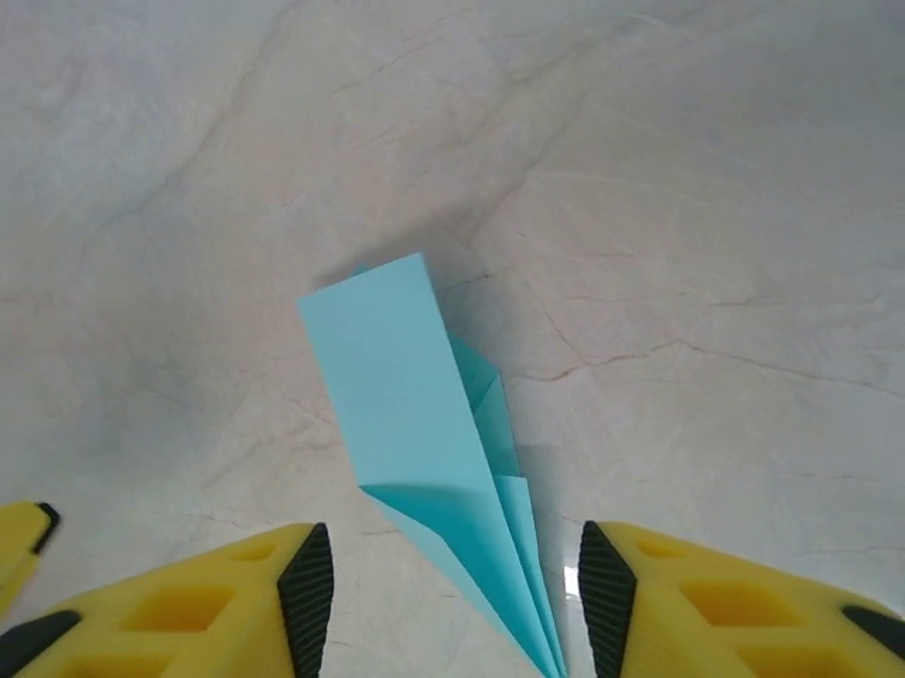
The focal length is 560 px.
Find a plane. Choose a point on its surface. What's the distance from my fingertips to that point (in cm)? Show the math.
Where the fingertips would meet: pixel (454, 550), depth ≈ 9.3 cm
Plane: pixel (410, 424), depth ≈ 24.3 cm
Ahead = object depth - fingertip depth = 24.3 - 9.3 = 15.0 cm
Right of the fingertips ≈ -1.7 cm
Down from the fingertips ≈ 0.1 cm
Distance = √(ahead² + right² + down²) = √(15.0² + (-1.7)² + 0.1²) = 15.1 cm
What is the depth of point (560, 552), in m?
0.231
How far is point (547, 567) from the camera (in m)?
0.234
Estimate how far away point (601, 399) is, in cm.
21.9
